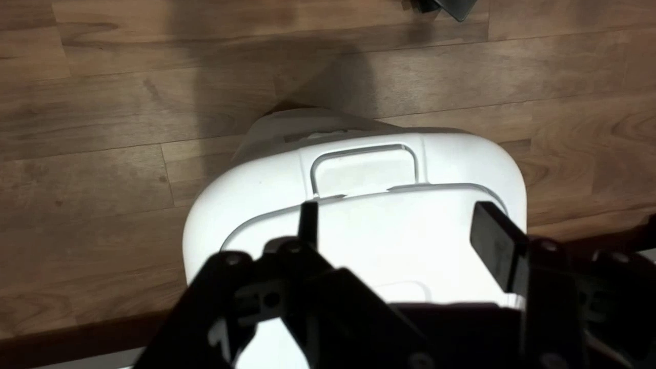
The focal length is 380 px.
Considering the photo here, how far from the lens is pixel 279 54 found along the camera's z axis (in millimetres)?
812

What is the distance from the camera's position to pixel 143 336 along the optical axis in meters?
0.943

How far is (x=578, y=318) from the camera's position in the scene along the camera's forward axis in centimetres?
8.4

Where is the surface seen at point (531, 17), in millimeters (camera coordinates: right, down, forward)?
(473, -396, 885)

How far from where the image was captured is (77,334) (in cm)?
91.0

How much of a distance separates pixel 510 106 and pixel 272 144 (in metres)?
0.785

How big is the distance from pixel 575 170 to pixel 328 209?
0.994m

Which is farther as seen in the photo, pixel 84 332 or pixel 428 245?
pixel 84 332

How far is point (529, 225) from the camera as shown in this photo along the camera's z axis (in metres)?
1.052

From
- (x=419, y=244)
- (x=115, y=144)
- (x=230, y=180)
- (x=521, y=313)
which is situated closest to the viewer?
(x=521, y=313)

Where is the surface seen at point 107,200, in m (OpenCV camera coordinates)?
(-0.493, 0.032, 0.835)

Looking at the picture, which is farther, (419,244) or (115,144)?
(115,144)

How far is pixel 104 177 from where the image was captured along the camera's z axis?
820 millimetres

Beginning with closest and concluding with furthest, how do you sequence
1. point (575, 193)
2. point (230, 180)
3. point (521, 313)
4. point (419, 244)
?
point (521, 313) < point (230, 180) < point (419, 244) < point (575, 193)

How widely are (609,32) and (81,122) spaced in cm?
124.1

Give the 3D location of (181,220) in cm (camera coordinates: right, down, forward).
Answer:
(-34.7, 8.2, 87.8)

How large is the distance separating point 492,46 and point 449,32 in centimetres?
11.4

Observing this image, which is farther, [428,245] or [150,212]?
[150,212]

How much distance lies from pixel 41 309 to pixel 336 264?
91.1 centimetres

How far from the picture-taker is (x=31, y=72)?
0.739 meters

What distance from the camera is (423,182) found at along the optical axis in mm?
312

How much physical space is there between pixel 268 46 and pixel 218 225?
60.9cm

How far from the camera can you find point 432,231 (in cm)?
31.8
